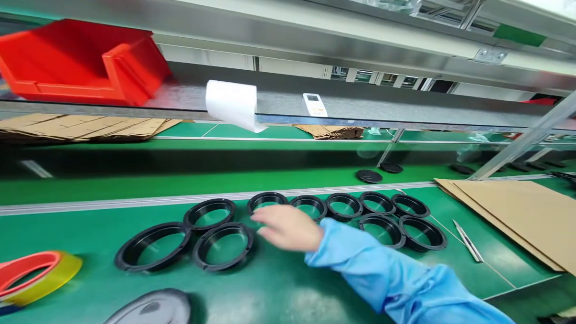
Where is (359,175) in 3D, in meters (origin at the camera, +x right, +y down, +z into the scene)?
(0.342, 0.084, 0.686)

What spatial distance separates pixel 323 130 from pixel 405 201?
888 millimetres

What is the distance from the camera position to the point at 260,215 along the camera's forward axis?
0.331 meters

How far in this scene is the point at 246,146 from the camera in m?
1.191

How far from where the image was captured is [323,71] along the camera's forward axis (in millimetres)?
1979

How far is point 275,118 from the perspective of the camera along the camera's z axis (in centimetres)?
38.4

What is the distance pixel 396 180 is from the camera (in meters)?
0.690

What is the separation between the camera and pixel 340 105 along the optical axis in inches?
18.79

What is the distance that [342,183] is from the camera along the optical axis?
1417 millimetres

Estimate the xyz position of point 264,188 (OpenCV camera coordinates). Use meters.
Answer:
(-0.199, 0.308, 1.410)

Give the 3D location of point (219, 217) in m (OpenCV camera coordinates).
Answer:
(-0.204, 0.223, 0.512)

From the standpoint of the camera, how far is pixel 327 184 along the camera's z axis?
4.642 feet

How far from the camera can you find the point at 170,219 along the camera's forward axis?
0.832 m

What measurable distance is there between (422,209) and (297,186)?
3.326 feet

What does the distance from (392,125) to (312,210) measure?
0.443 metres
